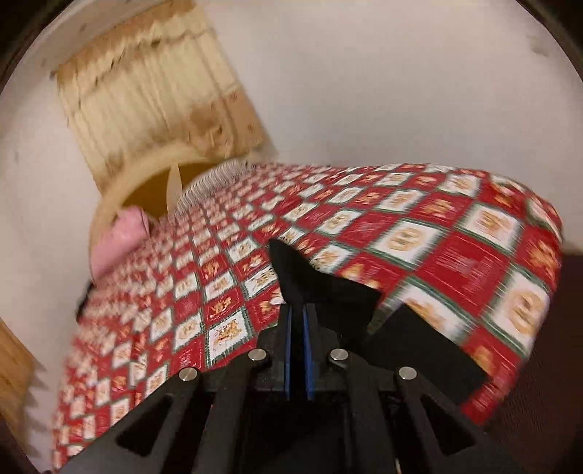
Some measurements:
In the actual world, the spot at pixel (433, 251) is how far from the spot at pixel (137, 263)? (in mm) Answer in JSON.
=> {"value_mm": 1253}
In the actual world, the spot at pixel (289, 144) is how far from the spot at pixel (408, 215)? (in mm) Answer in JSON.
=> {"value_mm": 1717}
In the actual world, the spot at pixel (244, 273) is how far from the spot at pixel (171, 133)? (in mm) Answer in JSON.
=> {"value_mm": 1625}
How far into the scene is the spot at pixel (244, 273), counting from the camera? (in mm) Answer in JSON.
=> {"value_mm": 497}
What distance is the spot at pixel (171, 133) from the camera at? (in mm) Answer in JSON.
=> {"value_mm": 1439}
How much distance separates the camera from the spot at pixel (433, 251)? (in mm) Answer in JSON.
=> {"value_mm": 248}
How far from the camera would you say the spot at pixel (289, 144) is? (in mm) Answer in JSON.
=> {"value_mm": 1802}
What distance separates the spot at pixel (408, 215) from the camera? (in mm) Answer in JSON.
=> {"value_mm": 339}
